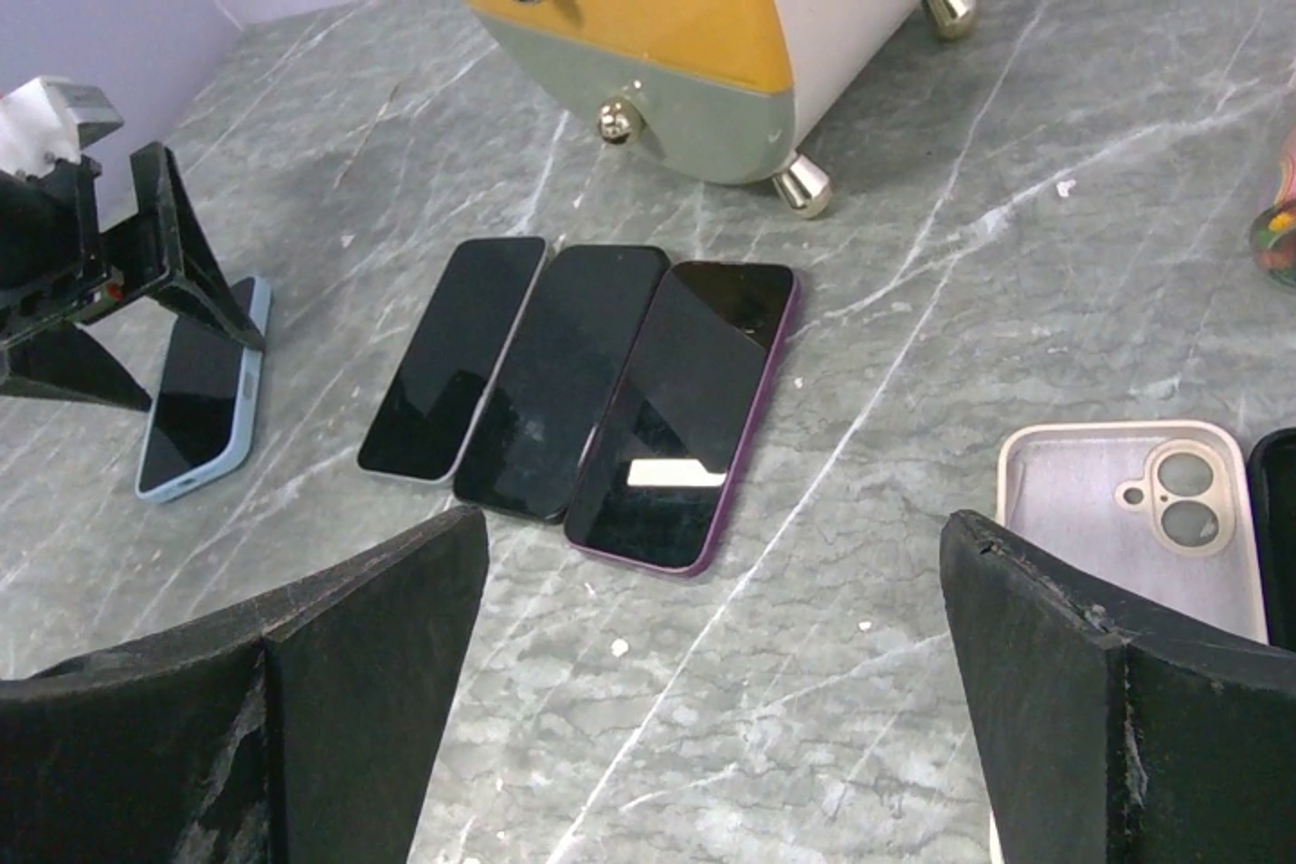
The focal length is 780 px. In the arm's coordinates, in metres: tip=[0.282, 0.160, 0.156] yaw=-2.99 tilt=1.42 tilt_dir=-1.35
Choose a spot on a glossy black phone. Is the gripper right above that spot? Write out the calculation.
Glossy black phone: at (578, 328)
Where the gripper would land: (884, 687)
Error right in the image ≈ -0.133 m
Error up in the image ≈ 0.177 m
Image right, in the arm's axes = (cos(yaw), sin(yaw)) = (cos(-2.99), sin(-2.99)) = (-0.989, -0.151)
Image up, in the arm's axes = (-sin(yaw), cos(yaw)) = (0.151, -0.989)
Move = error right × image right + error up × image up = -0.133 × (-0.989, -0.151) + 0.177 × (0.151, -0.989) = (0.158, -0.155) m
New position = tip + move = (0.282, 0.160) + (0.158, -0.155) = (0.440, 0.005) m
Length of the move = √(0.158² + (-0.155)²) = 0.221 m
Lined up (within 0.02 m)? 0.221 ≥ 0.02, so no
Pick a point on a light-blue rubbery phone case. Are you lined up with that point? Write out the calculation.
Light-blue rubbery phone case: at (249, 382)
Where the gripper would land: (884, 687)
Error right in the image ≈ -0.363 m
Error up in the image ≈ 0.198 m
Image right, in the arm's axes = (cos(yaw), sin(yaw)) = (cos(-2.99), sin(-2.99)) = (-0.989, -0.151)
Image up, in the arm's axes = (-sin(yaw), cos(yaw)) = (0.151, -0.989)
Move = error right × image right + error up × image up = -0.363 × (-0.989, -0.151) + 0.198 × (0.151, -0.989) = (0.389, -0.141) m
New position = tip + move = (0.282, 0.160) + (0.389, -0.141) = (0.671, 0.019) m
Length of the move = √(0.389² + (-0.141)²) = 0.414 m
Lined up (within 0.02 m)? 0.414 ≥ 0.02, so no
